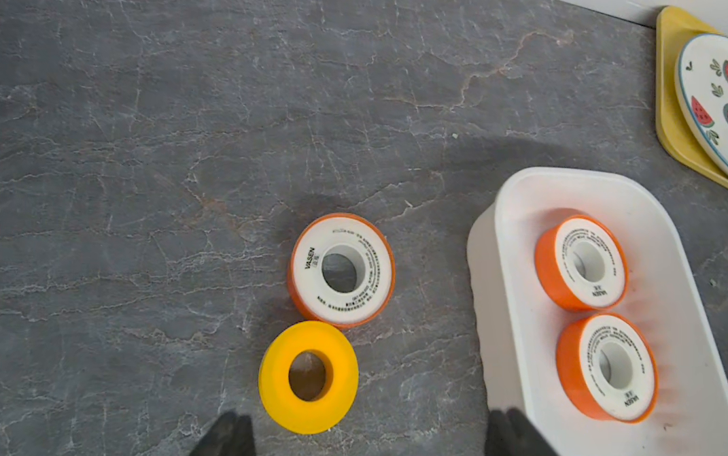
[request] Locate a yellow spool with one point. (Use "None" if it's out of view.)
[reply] (308, 377)
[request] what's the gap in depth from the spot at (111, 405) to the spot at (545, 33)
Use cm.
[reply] 20.5 centimetres
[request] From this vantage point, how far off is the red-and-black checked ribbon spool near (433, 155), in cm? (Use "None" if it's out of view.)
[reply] None
